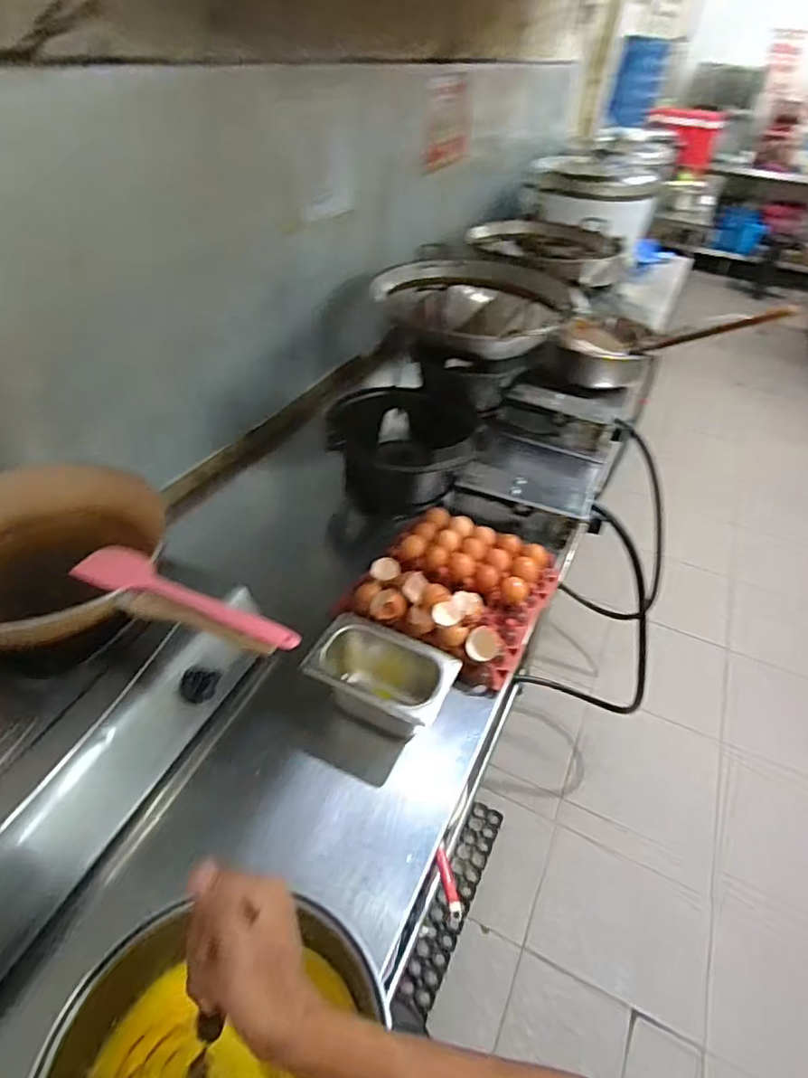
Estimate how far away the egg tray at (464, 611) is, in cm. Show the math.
Edges: (371, 561), (524, 653)
Actual size: about 28.5 cm
Size in pixels = sqrt((524 - 371)^2 + (653 - 561)^2) = 179 px
Focal length: about 580 px
Depth = focal length * actual size / size in pixels = 580 * 28.5 / 179 = 92.3 cm
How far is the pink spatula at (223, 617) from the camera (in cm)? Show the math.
Edges: (86, 558), (273, 653)
Actual size: about 22.6 cm
Size in pixels = sqrt((273 - 86)^2 + (653 - 558)^2) = 210 px
Depth = focal length * actual size / size in pixels = 580 * 22.6 / 210 = 62.4 cm
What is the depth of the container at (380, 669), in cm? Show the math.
Edges: (314, 644), (441, 707)
Actual size: about 18.8 cm
Size in pixels = sqrt((441 - 314)^2 + (707 - 644)^2) = 142 px
Depth = focal length * actual size / size in pixels = 580 * 18.8 / 142 = 76.8 cm
